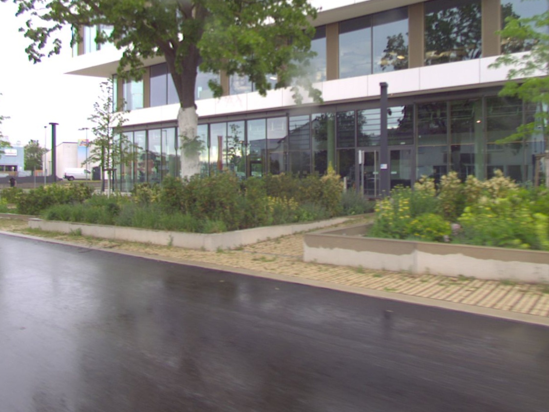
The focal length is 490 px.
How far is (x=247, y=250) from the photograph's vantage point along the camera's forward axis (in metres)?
10.3

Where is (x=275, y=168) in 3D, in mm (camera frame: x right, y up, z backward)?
(186, 5272, -70092)

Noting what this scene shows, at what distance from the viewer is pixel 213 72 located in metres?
10.1

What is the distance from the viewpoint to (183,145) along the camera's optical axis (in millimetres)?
13835

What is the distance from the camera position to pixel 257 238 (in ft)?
36.5

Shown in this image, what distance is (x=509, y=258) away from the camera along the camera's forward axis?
6682 mm

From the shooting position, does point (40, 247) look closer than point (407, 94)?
Yes

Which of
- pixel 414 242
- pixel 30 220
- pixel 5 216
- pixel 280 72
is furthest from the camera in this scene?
pixel 5 216

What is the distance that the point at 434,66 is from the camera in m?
22.3

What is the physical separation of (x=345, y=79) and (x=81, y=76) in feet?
76.4

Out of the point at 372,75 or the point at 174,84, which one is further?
the point at 372,75

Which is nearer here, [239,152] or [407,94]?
[407,94]

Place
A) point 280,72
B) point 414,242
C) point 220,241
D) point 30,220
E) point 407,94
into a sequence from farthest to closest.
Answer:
point 407,94, point 30,220, point 280,72, point 220,241, point 414,242

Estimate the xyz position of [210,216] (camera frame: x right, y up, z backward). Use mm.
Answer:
(-1475, -229, -11055)

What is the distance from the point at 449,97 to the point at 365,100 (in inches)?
168

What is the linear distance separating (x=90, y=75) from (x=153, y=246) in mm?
31133

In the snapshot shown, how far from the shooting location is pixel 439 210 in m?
11.0

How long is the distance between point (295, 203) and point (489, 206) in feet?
20.8

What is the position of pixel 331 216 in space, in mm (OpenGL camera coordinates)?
(1613, -284, -14015)

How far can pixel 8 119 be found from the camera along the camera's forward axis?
27.8 metres

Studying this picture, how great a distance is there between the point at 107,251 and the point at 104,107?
1395cm

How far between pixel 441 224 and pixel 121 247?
671 centimetres

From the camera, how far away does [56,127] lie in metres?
28.1
